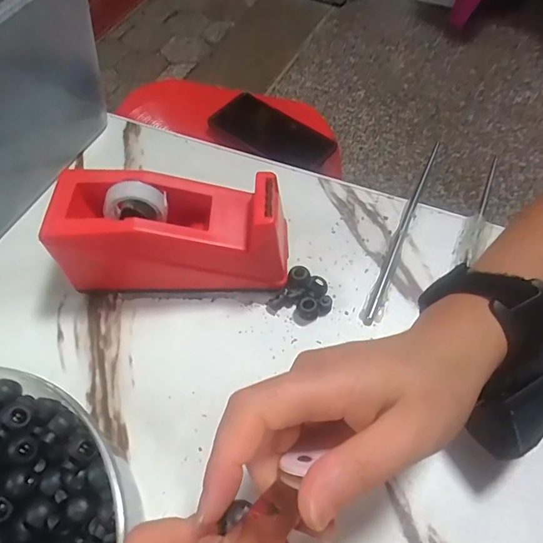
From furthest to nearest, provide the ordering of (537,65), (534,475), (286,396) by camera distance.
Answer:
(537,65) → (534,475) → (286,396)

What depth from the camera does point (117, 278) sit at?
315mm

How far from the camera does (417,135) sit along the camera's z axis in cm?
147.6

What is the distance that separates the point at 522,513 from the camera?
25.0 centimetres

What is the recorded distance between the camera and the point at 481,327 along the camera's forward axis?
222 millimetres

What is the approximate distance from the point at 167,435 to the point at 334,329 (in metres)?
0.125

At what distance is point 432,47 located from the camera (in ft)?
5.378

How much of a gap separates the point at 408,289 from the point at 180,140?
23.7 cm

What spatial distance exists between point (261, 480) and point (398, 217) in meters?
0.236

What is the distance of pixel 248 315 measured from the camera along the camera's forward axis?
323 mm

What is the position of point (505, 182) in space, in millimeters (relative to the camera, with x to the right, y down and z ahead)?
(663, -253, 1334)

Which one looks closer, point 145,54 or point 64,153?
point 64,153

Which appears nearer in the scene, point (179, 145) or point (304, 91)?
point (179, 145)

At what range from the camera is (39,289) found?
0.336 meters

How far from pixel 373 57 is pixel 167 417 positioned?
5.158 feet

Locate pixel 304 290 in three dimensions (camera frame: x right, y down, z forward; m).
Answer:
(0.023, 0.013, 0.323)

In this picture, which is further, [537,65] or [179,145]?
[537,65]

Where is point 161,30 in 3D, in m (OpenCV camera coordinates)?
(-0.376, -0.818, 1.598)

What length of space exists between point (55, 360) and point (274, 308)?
150 mm

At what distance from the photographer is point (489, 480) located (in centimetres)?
25.9

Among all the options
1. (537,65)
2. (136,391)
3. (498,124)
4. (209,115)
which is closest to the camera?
(136,391)

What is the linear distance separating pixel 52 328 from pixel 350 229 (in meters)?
0.225

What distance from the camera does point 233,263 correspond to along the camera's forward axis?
0.306m
